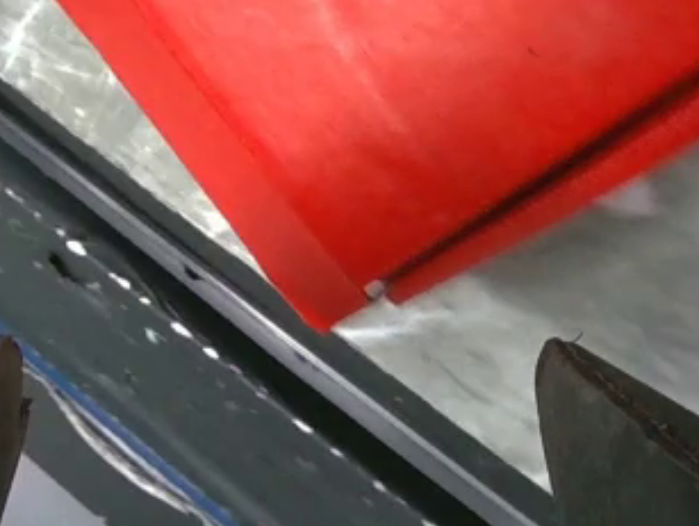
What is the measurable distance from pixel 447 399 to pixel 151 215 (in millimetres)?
90

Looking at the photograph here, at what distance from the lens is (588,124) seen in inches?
4.73

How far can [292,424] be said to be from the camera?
23.3cm

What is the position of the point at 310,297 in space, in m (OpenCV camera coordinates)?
(-0.007, 0.006, 0.164)

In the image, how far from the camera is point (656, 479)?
101 millimetres

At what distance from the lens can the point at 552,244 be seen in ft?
0.545

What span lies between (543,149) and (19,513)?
0.306 meters

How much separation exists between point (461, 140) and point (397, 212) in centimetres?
1.8

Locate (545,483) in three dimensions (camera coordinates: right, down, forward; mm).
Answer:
(42, 48, 197)

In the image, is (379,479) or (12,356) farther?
(379,479)

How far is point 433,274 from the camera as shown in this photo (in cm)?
14.7

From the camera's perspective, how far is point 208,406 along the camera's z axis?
249 millimetres

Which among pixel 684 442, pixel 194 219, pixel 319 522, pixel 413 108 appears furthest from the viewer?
pixel 319 522

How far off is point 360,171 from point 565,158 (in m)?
0.033

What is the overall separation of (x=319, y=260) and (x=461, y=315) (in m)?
0.041

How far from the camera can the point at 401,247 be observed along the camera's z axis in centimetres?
14.7

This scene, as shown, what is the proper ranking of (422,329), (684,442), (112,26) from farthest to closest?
(422,329)
(112,26)
(684,442)

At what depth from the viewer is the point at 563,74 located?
119 millimetres

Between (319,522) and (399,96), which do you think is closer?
(399,96)

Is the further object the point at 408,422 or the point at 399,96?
the point at 408,422

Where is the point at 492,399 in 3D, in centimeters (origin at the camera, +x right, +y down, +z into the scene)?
(3.0, 2.9, 19.3)

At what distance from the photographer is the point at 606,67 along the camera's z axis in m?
0.115

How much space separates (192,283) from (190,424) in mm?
47
